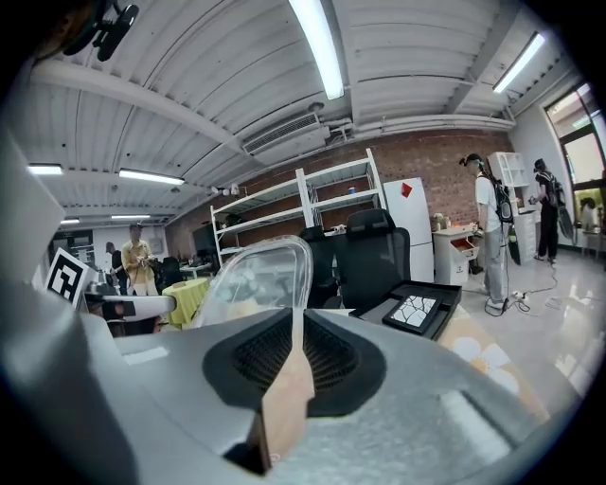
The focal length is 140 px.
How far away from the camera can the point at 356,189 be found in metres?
2.21

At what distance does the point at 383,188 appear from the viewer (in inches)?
61.74

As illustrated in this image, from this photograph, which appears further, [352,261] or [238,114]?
[238,114]

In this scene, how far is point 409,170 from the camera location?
6.177ft

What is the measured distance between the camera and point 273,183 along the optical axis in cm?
276.3

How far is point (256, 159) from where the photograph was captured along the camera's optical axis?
2460 millimetres

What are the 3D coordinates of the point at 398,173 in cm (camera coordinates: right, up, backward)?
(162.5, 107.1, -196.1)

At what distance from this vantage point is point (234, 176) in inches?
118.22

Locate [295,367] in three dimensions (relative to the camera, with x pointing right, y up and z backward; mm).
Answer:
(-8, -274, -244)

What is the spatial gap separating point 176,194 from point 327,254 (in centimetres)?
449.0

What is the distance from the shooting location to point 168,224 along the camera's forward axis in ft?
15.03

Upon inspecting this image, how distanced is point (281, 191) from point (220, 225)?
1.48 m

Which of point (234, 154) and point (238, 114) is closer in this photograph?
point (238, 114)

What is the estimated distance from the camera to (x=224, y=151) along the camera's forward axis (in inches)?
87.99

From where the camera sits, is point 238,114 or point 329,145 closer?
point 238,114

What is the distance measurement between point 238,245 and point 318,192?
211.8 cm

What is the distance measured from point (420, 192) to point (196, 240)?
4.57 meters

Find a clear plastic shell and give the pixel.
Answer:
[253, 281]
